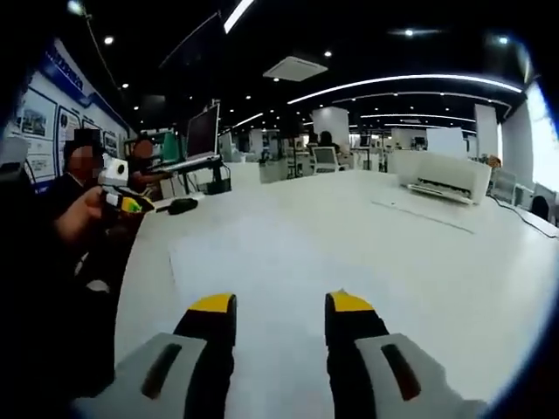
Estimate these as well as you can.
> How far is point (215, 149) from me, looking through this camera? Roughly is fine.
Looks like 73 centimetres.
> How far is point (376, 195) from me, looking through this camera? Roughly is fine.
Looks like 52 centimetres.
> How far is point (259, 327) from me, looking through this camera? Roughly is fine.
Looks like 14 centimetres.
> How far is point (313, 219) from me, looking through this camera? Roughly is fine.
Looks like 38 centimetres.
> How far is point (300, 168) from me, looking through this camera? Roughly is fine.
Looks like 481 centimetres.
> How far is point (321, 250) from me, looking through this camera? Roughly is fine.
Looks like 26 centimetres.
